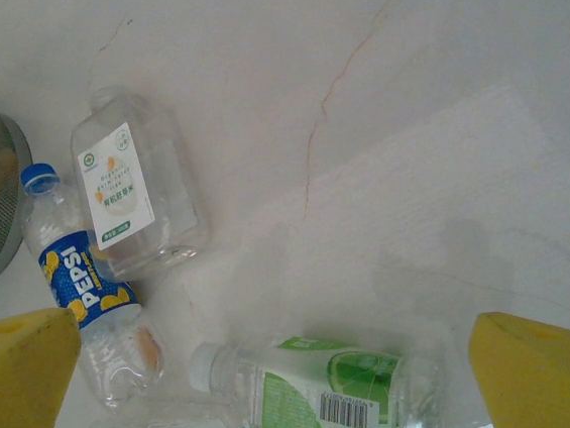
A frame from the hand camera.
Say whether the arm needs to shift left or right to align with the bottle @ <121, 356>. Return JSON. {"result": "left"}
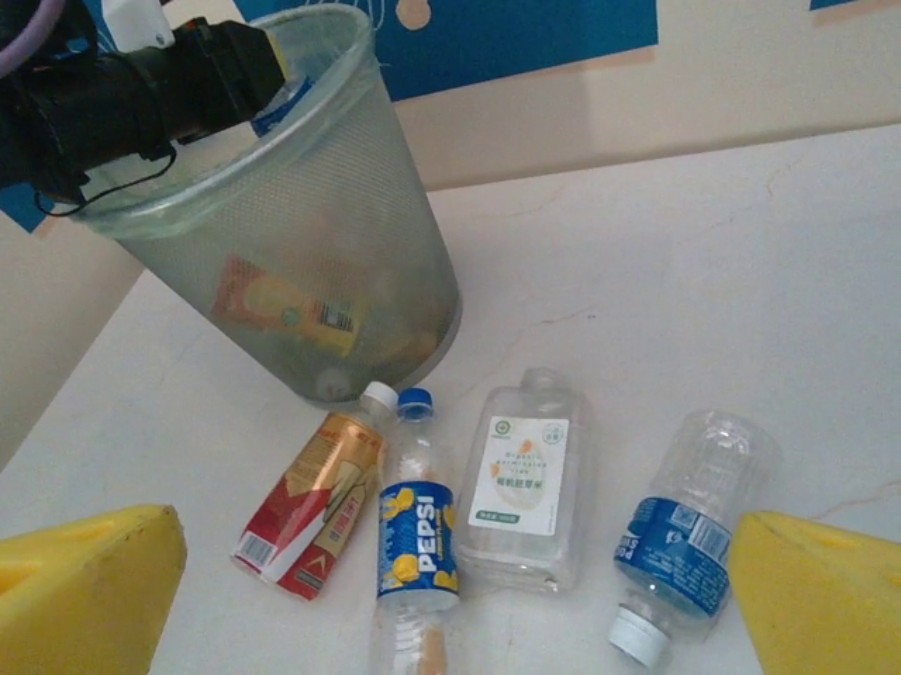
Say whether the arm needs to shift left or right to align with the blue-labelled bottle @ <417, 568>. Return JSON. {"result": "left"}
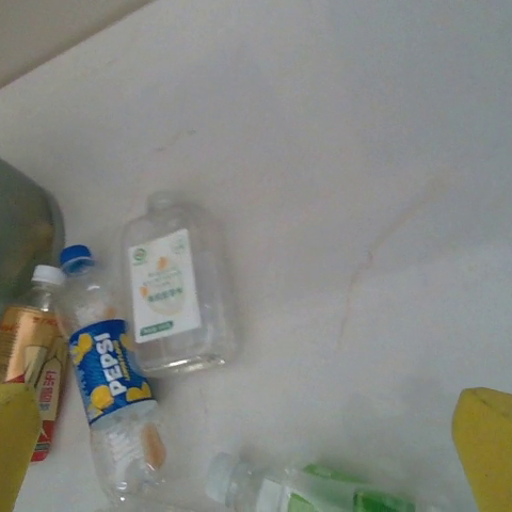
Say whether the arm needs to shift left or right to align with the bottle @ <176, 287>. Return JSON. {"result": "left"}
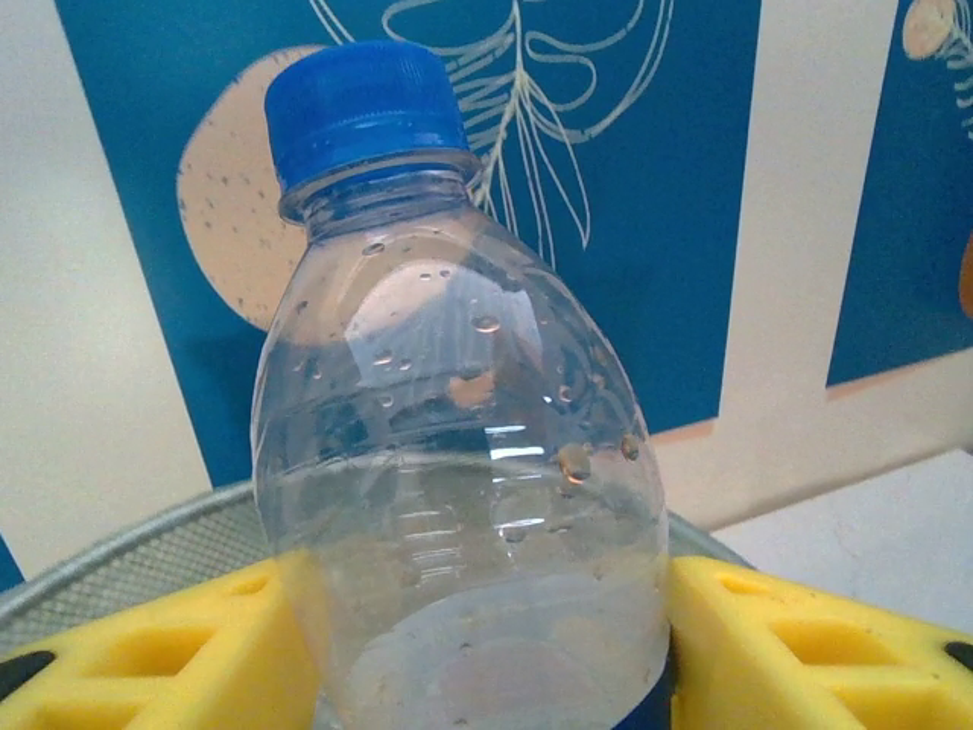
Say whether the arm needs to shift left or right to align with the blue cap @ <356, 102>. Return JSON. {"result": "left"}
